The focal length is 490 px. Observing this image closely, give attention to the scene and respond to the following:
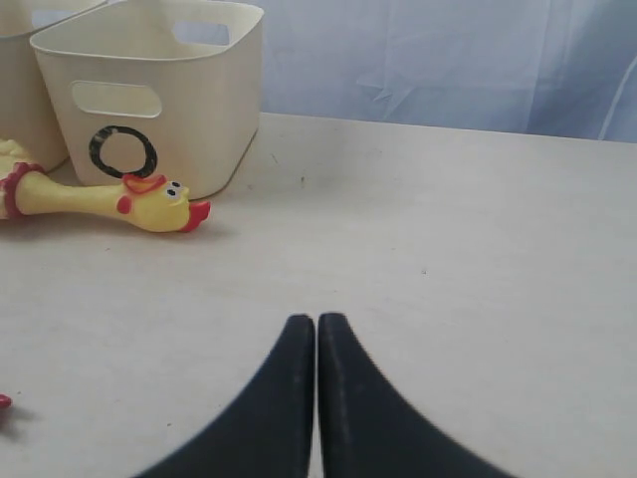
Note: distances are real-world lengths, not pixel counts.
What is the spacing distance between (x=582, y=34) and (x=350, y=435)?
78.5cm

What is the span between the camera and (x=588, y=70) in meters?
0.72

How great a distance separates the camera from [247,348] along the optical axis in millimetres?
352

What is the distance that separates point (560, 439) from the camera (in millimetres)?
304

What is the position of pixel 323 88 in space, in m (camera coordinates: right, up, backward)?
(0.012, 0.211, -0.807)

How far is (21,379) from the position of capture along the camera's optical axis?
32.3cm

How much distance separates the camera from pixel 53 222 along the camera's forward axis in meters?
0.47

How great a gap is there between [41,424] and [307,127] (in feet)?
1.54

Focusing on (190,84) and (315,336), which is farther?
(190,84)

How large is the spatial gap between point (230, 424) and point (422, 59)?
75.3 centimetres

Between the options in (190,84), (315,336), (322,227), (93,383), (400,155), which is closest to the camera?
(315,336)

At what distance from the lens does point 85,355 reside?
0.34m

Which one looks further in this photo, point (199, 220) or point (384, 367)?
point (199, 220)

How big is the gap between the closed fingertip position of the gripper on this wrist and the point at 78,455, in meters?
0.24

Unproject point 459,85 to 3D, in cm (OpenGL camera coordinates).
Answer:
(22.1, 20.4, -76.4)

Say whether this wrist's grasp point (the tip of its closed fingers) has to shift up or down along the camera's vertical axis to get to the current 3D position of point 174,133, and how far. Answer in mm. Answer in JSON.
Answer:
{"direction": "up", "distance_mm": 105}

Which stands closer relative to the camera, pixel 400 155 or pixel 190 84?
pixel 190 84

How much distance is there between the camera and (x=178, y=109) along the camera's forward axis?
42.0 centimetres

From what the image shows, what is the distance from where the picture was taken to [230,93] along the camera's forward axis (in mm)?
476

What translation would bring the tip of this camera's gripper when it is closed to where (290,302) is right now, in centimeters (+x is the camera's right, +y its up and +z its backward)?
(-2.1, -3.7, -27.2)

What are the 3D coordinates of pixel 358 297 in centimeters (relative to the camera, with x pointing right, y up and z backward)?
(3.4, -6.6, -39.9)

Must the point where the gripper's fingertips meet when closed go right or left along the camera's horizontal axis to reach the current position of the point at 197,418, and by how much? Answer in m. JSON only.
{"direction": "left", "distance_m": 0.073}

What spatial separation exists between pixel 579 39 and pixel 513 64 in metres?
0.09

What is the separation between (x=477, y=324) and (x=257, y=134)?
381 mm

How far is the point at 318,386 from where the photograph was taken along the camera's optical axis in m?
0.10

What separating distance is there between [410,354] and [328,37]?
55.6 centimetres

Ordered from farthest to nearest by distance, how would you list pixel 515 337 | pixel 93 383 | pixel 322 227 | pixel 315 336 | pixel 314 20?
pixel 314 20, pixel 322 227, pixel 515 337, pixel 93 383, pixel 315 336
